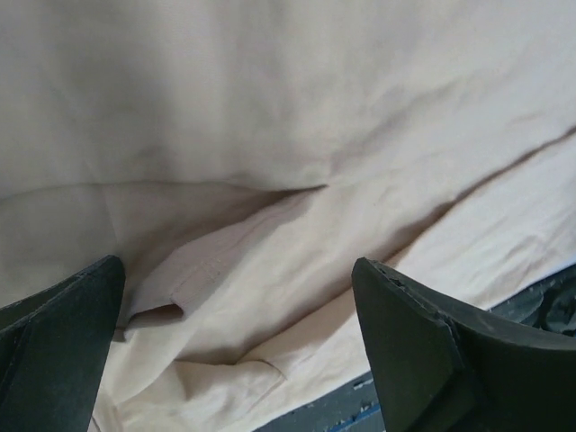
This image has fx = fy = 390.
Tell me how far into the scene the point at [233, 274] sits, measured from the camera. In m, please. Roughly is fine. 0.17 m
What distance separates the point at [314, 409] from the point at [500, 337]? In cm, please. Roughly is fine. 25 cm
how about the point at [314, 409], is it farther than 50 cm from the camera no
